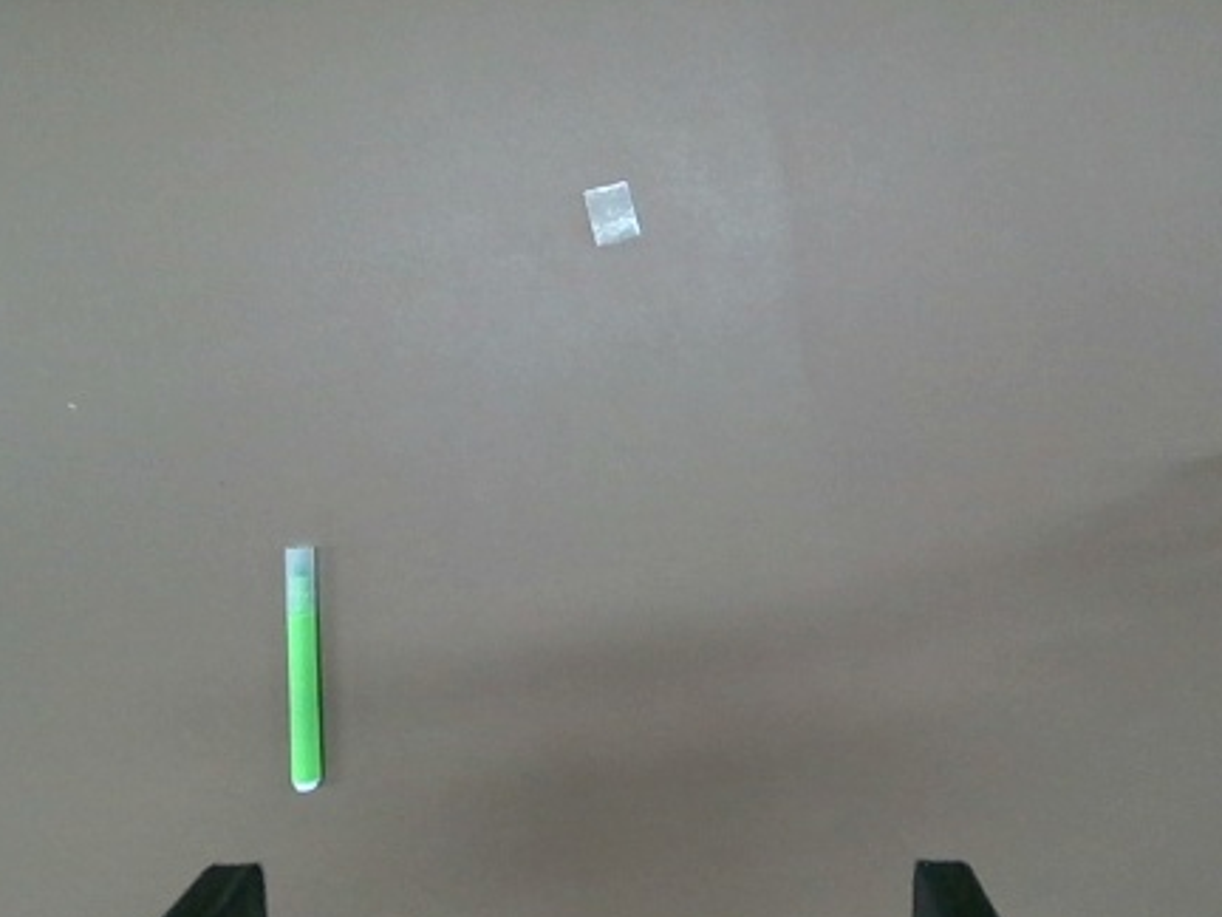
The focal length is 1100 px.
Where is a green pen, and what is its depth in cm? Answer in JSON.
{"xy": [304, 601], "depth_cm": 58.0}
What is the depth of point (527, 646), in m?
0.592
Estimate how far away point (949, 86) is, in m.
0.575
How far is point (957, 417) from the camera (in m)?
0.589
